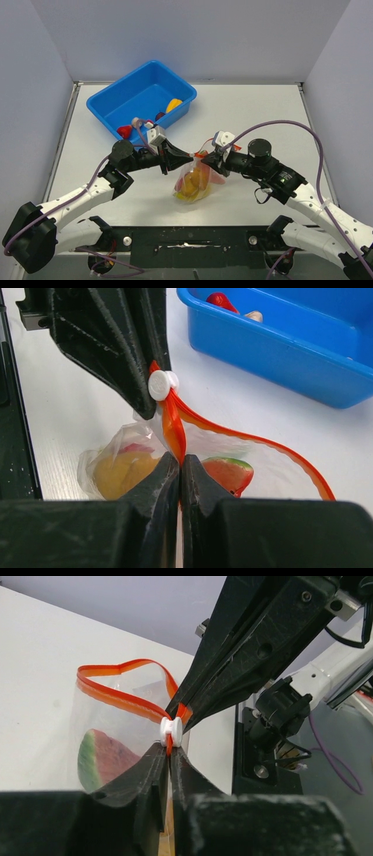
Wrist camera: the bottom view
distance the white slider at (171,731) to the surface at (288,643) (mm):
87
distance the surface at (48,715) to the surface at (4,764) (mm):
110
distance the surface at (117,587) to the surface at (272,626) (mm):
639
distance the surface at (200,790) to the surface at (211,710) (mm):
115
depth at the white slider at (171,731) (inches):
5.3
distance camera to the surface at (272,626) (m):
0.149
